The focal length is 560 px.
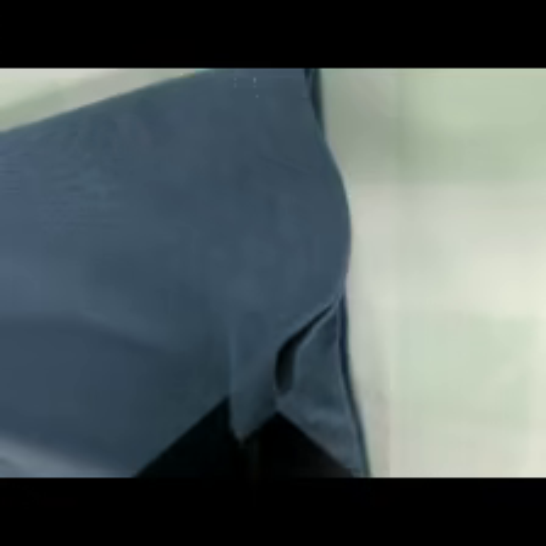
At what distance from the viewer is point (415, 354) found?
192 mm

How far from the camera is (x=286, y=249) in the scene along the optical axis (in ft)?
0.631

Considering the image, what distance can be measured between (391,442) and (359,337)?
46 millimetres

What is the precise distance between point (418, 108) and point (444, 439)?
116mm

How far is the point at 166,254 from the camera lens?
0.679ft

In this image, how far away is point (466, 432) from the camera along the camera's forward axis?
19.7 centimetres

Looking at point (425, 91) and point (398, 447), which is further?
point (398, 447)

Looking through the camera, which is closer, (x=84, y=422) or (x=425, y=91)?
(x=425, y=91)

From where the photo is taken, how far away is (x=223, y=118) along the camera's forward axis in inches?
7.15

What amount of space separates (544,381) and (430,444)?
0.159 feet

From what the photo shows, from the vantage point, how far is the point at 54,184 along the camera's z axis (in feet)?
0.699

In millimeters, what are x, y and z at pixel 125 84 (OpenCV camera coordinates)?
(-39, -76, 194)

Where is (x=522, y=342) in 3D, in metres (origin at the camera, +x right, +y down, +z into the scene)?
(0.088, 0.012, 0.173)

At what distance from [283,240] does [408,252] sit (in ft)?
0.135

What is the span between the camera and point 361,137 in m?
0.168

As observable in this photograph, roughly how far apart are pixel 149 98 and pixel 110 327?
8.8 centimetres

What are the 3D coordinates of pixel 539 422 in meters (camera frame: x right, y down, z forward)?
(0.098, 0.039, 0.183)

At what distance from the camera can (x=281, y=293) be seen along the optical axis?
199mm

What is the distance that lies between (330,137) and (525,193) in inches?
2.27

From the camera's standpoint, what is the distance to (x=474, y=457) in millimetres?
200
